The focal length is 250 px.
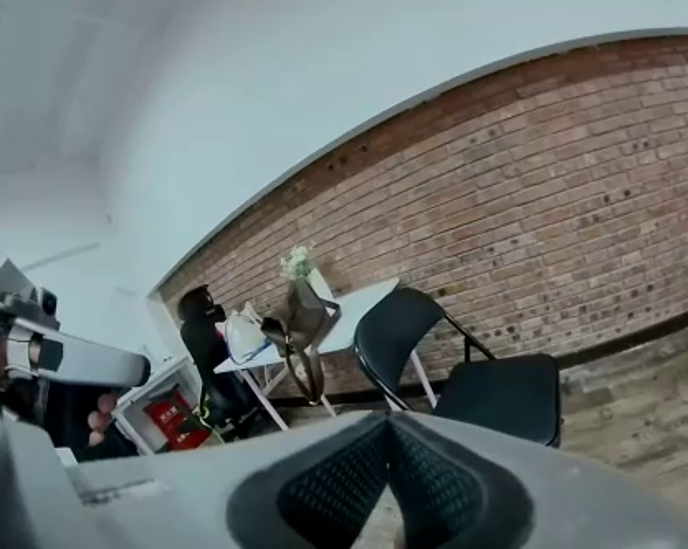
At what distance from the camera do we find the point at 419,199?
1.044m

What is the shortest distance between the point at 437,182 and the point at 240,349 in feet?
3.565

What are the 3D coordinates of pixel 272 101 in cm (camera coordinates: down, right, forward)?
(-80.3, -35.9, 105.8)

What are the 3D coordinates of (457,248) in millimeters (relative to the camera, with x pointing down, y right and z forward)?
(-118, 497, 1032)

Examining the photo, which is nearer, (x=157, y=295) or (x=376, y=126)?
(x=376, y=126)

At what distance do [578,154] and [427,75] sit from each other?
67.9 cm

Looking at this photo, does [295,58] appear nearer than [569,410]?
No

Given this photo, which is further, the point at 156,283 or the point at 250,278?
the point at 156,283

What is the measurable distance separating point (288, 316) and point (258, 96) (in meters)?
1.054

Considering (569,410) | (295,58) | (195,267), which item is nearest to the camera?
(569,410)

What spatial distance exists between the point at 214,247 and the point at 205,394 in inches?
38.17

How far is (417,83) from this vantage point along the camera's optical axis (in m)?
0.786

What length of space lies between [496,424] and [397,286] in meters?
0.775

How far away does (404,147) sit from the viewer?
1.006 metres

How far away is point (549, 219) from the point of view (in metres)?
0.815

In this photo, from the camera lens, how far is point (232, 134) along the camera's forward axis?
3.957ft

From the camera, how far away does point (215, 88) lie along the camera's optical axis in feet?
3.834

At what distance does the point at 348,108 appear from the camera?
0.928 meters

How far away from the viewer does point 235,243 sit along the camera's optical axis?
1612mm

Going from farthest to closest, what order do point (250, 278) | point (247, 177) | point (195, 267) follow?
point (195, 267) > point (250, 278) > point (247, 177)

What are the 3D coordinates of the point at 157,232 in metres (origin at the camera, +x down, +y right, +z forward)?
(-0.330, -1.446, 1.771)

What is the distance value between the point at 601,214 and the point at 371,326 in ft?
3.467

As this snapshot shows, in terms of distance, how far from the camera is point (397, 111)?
35.44 inches
